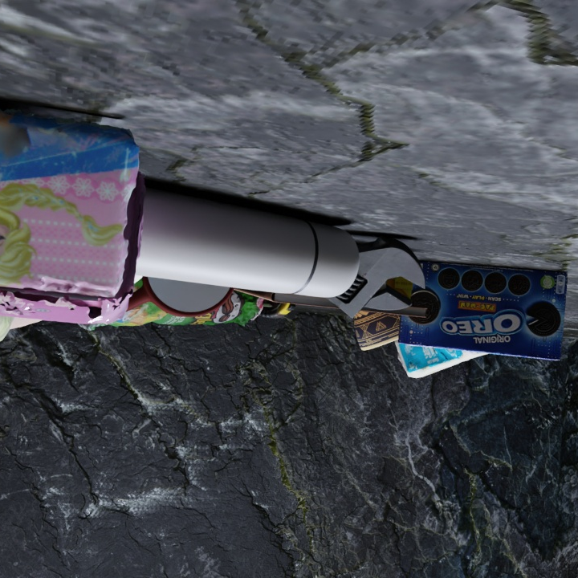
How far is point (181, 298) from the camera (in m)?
0.79
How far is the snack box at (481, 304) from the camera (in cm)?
69.5
